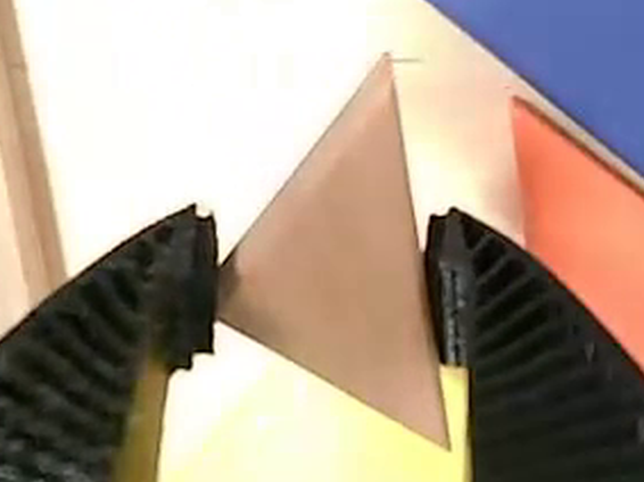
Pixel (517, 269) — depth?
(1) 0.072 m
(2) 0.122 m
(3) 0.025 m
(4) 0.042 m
2
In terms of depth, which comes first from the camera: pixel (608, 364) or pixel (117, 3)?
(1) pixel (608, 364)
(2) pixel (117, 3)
1
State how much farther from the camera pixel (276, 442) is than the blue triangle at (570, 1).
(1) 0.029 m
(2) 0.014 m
1
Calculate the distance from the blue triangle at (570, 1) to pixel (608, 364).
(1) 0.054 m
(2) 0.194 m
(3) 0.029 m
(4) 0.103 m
1
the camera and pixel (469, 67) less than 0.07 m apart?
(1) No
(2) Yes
1
